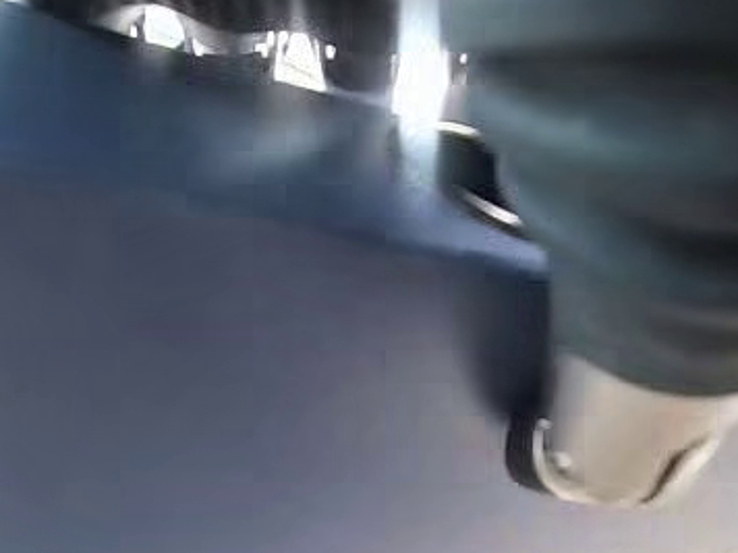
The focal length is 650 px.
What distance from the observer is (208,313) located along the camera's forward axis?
78 mm

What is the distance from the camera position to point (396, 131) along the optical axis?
9.4 centimetres

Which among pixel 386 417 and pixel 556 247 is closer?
pixel 556 247

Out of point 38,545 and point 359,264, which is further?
point 38,545

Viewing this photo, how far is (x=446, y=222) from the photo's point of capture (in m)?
0.083

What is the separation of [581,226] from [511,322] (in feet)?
0.086

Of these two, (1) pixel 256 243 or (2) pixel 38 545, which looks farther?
(2) pixel 38 545

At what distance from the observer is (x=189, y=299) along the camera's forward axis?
0.076 metres

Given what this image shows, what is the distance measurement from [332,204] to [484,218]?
2.1cm

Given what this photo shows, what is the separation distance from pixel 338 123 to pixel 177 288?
0.033m

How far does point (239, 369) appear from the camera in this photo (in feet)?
0.276

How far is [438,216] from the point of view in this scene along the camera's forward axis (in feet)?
0.273

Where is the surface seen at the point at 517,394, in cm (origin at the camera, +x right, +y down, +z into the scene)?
(2.1, 1.8, 9.9)

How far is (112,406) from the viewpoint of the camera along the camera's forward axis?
0.276ft

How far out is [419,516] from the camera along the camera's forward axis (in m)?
0.115

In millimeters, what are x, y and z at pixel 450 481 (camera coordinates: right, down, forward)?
(14, 35, 110)

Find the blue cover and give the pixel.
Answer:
[108,485]

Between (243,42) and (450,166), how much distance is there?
0.032 metres
